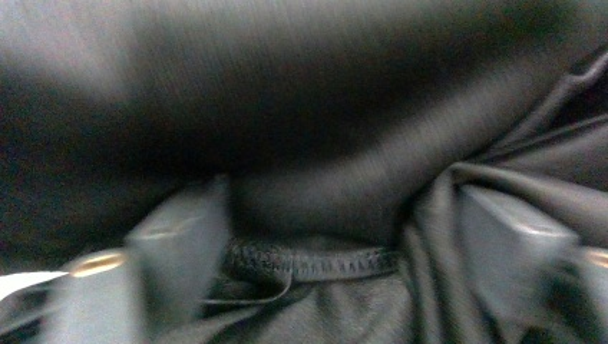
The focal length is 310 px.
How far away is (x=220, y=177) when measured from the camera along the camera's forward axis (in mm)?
91

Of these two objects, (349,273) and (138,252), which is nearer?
(138,252)

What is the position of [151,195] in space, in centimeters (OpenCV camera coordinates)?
(-4.5, 0.7, 9.1)

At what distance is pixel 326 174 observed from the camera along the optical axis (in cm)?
9.1

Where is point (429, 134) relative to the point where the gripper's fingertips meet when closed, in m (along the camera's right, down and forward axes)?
(0.025, -0.018, -0.027)

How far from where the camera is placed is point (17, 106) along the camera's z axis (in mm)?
70

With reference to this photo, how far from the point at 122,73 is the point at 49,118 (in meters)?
0.020

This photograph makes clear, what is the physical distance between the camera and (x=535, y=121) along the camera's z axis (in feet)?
0.296

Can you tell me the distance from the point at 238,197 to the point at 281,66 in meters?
0.041

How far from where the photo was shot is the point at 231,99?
7.6cm

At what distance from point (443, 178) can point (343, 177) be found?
30 mm

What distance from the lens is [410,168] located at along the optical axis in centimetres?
8.9

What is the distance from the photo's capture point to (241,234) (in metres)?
0.103

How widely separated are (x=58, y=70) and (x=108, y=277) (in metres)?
0.048

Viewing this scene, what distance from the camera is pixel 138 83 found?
7.2 centimetres

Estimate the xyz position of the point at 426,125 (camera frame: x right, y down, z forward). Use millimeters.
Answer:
(34, -13, 87)

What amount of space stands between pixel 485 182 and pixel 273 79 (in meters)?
0.065

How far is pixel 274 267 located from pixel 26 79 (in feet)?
0.260

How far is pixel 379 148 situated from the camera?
0.089 metres

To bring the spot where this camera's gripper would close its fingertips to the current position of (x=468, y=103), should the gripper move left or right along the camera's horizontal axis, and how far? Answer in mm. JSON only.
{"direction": "right", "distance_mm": 36}

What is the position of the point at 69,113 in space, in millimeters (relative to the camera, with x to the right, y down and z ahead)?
(-55, -14, 73)

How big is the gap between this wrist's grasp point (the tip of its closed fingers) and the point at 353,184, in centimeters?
2.4

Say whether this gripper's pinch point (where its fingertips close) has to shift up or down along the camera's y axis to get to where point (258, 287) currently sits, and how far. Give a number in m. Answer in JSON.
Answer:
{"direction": "down", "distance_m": 0.030}

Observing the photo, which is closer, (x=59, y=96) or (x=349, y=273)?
(x=59, y=96)
